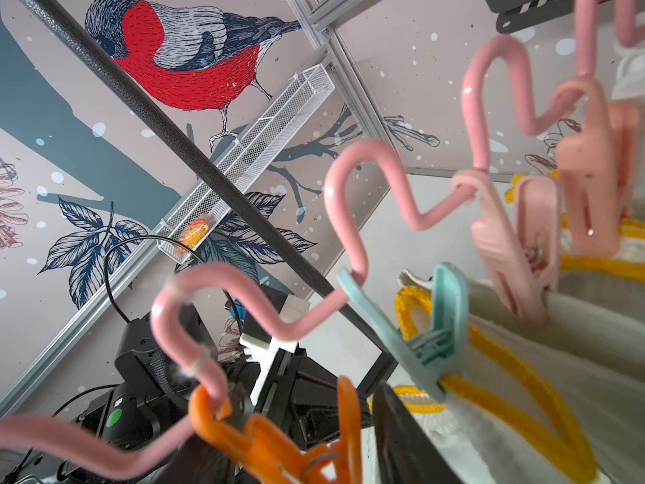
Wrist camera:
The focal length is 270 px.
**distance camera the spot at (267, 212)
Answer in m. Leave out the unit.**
0.665

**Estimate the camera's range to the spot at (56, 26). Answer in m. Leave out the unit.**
0.158

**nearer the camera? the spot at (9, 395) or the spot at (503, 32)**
spot at (503, 32)

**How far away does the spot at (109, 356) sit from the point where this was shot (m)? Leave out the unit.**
0.546

